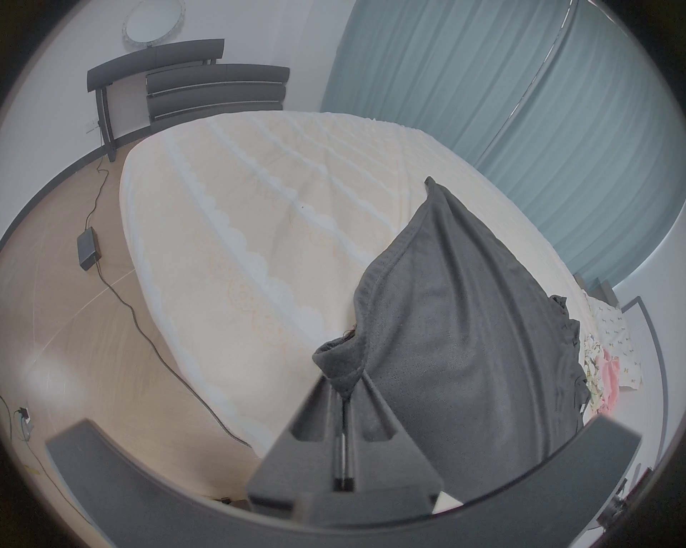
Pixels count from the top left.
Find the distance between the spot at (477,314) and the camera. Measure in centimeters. That's 17 cm.
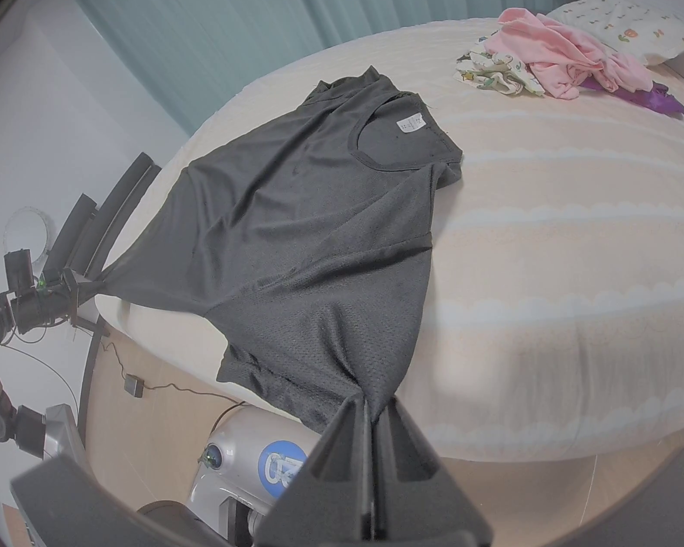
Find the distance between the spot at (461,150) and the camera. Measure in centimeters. That's 18 cm.
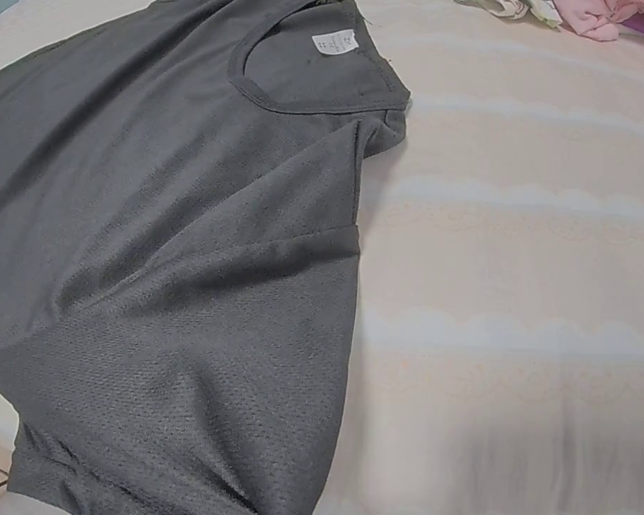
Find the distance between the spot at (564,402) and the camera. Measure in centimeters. That's 12 cm.
